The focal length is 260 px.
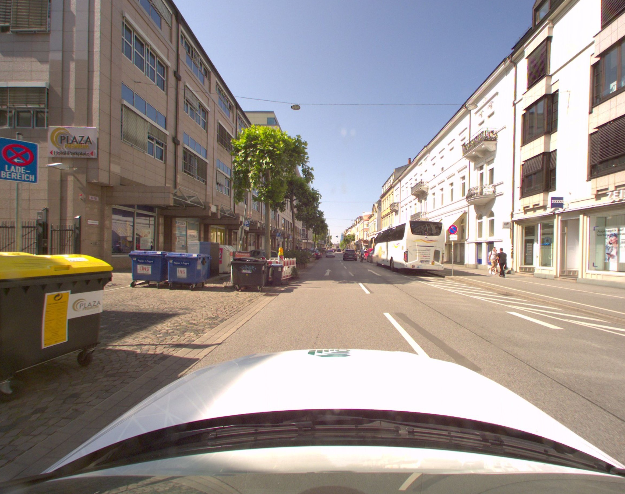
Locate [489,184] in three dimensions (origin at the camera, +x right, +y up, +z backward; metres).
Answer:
(14.12, 4.88, -20.11)

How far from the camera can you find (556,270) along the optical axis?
13463 millimetres

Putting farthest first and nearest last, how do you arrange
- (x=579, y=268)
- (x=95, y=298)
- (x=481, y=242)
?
1. (x=481, y=242)
2. (x=579, y=268)
3. (x=95, y=298)

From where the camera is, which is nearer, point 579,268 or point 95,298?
point 95,298

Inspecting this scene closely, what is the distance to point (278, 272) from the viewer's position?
1159cm

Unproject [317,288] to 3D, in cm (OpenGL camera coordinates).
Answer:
(23, -163, -1042)

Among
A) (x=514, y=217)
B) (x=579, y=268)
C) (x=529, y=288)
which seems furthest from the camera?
(x=514, y=217)

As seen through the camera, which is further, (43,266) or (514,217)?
(514,217)

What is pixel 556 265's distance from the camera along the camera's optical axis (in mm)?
13456

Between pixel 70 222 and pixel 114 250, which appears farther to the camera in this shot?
pixel 114 250

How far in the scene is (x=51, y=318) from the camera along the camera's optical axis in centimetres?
317

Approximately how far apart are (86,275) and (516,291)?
12656 mm

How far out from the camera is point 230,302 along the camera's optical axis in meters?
7.64

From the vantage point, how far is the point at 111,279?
12.4ft

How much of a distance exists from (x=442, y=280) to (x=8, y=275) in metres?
15.1

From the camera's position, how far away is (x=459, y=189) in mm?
24946

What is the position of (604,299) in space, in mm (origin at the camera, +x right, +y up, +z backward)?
(9612, -1695, -8059)

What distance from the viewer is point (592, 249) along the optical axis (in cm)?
1187

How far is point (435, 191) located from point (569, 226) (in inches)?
722

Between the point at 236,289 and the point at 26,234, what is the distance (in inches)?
441

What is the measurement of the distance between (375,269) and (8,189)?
69.0 feet

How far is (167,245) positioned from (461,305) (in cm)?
1854

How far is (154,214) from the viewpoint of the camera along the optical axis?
17.3 metres
